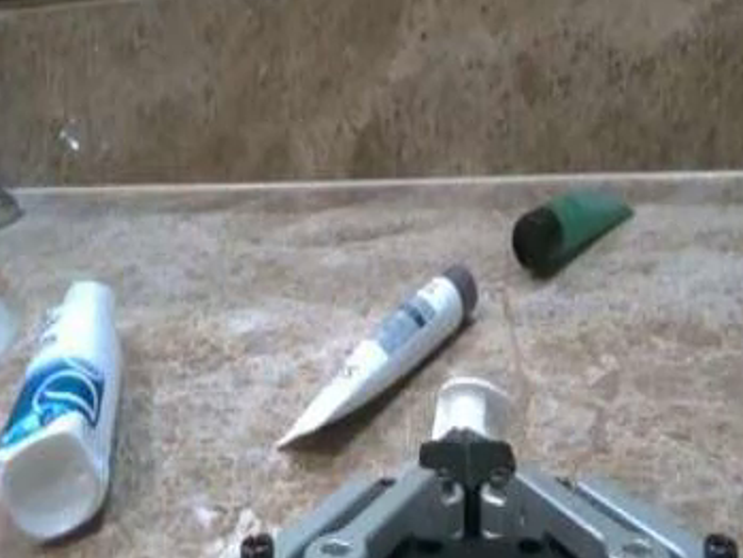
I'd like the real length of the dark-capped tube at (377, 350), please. The maximum extent of the dark-capped tube at (377, 350) is roughly 10.6 cm.
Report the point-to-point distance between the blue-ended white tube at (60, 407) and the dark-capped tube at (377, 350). distance from the blue-ended white tube at (60, 407) to the dark-capped tube at (377, 350) is roughly 12.4 cm
